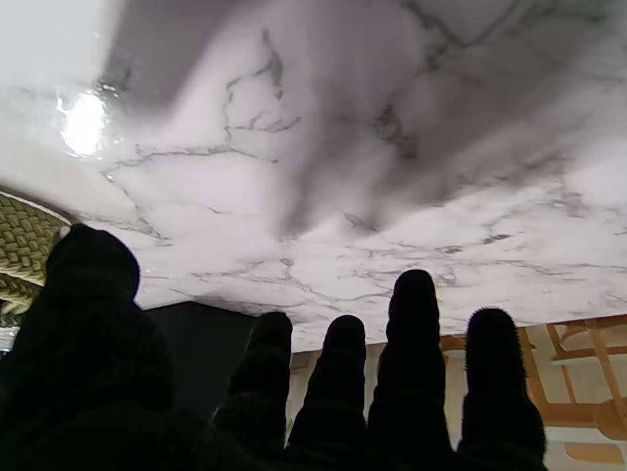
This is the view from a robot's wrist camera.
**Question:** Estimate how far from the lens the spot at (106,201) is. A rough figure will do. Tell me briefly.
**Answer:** The camera is 16 cm from the spot at (106,201).

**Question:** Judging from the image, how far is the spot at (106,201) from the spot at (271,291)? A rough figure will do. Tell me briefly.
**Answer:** Roughly 16 cm in a straight line.

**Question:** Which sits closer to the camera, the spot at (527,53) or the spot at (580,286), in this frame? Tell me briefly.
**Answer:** The spot at (527,53) is closer.

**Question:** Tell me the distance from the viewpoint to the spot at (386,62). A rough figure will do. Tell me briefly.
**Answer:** Maybe 9 cm.

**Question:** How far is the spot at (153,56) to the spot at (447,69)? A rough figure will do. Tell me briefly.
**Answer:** My estimate is 8 cm.

